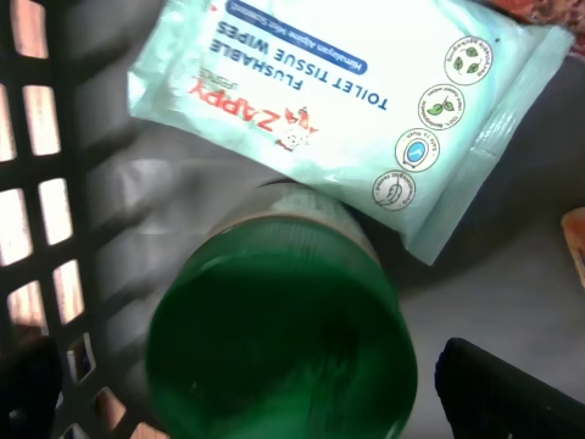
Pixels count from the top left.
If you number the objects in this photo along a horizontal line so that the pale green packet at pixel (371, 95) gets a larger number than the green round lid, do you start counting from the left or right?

left

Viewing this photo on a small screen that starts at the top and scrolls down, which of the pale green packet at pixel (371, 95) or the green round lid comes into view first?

the pale green packet

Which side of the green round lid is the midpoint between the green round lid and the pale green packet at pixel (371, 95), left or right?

right

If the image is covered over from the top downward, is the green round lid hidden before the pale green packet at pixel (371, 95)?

no

